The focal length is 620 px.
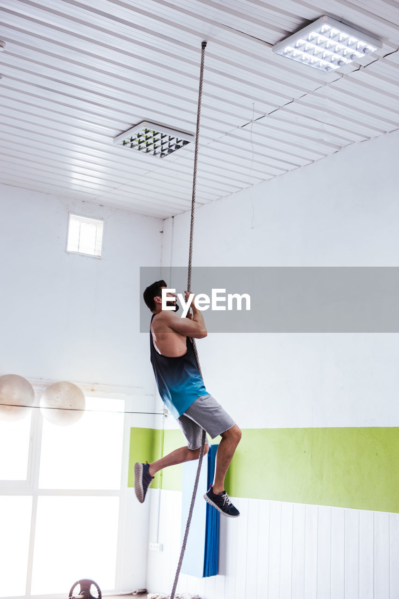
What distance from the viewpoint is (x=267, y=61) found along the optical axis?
4.16 m

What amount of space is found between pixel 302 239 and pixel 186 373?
242 cm

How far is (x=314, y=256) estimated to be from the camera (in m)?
5.38

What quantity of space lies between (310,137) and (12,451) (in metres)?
4.14

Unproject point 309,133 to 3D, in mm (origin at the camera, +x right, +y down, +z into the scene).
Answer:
(919, -1384, 5133)

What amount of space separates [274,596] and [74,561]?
226cm

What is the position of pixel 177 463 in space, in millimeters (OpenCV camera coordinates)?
(-136, 1009, 3807)

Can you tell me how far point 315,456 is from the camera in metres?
5.04

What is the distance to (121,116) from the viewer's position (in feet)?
16.5

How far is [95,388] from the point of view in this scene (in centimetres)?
669

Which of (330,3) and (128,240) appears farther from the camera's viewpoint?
(128,240)

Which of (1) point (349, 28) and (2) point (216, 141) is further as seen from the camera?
(2) point (216, 141)

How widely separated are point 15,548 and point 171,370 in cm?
357

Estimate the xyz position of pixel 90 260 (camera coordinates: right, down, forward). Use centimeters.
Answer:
(-122, -43, 688)

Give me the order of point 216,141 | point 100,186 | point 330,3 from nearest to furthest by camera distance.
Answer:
point 330,3, point 216,141, point 100,186

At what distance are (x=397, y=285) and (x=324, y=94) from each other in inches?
59.9

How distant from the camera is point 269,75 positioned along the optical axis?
4340 mm

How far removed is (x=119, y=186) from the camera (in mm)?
6492

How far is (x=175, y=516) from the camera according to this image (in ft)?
21.2

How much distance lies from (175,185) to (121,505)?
3.49 meters

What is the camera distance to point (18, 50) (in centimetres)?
417

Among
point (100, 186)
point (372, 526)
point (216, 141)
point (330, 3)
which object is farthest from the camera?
point (100, 186)

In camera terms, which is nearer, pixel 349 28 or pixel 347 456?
pixel 349 28
